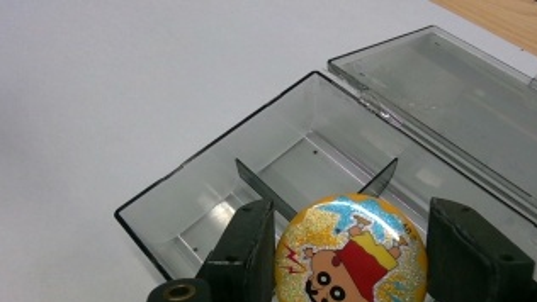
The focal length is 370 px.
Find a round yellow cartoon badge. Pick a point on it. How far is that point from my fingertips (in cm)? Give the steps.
Where the fingertips would meet: pixel (348, 224), depth ~ 11.2 cm
Round yellow cartoon badge: pixel (350, 263), depth ~ 8.7 cm
Forward = object depth - fingertip depth = 8.7 - 11.2 = -2.5 cm
Right of the fingertips ~ -0.1 cm
Down from the fingertips ~ 0.8 cm
Distance = sqrt(forward**2 + right**2 + down**2) = sqrt((-2.5)**2 + (-0.1)**2 + 0.8**2) = 2.6 cm
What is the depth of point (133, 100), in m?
0.249
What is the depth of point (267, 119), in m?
0.190
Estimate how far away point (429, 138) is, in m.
0.172
